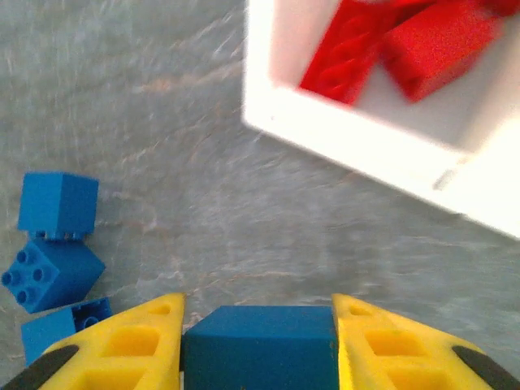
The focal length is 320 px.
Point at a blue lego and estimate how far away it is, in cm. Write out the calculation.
Pixel: (58, 202)
Edge pixels: (54, 239), (61, 172)
Span in pixels = √((61 − 54)² + (239 − 172)²) = 67 px
Actual span ≈ 4.2 cm
Distance from the camera = focal length × actual span / span in pixels = 320 × 4.2 / 67 = 20.1 cm
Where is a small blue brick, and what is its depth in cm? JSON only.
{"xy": [42, 332], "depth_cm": 18.8}
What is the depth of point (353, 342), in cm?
6.5
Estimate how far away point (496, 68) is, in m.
0.171
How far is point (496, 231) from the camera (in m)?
0.166
